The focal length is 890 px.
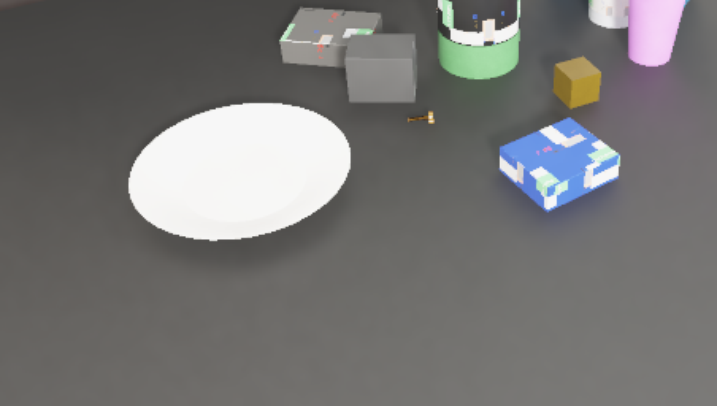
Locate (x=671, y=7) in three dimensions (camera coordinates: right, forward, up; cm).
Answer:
(32.0, 87.7, 20.1)

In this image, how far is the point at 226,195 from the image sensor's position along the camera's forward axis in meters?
0.817

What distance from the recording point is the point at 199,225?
2.553ft

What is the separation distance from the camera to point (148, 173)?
830 millimetres

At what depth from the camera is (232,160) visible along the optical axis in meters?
0.855

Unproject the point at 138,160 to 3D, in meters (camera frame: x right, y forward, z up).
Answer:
(-0.197, 0.836, 0.039)

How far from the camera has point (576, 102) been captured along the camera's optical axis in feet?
2.887

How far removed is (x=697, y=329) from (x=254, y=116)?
46.2cm

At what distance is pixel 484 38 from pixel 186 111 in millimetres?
313

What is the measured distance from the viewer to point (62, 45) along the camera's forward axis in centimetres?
105.1

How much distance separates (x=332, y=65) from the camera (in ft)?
3.193

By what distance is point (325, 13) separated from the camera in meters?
1.006
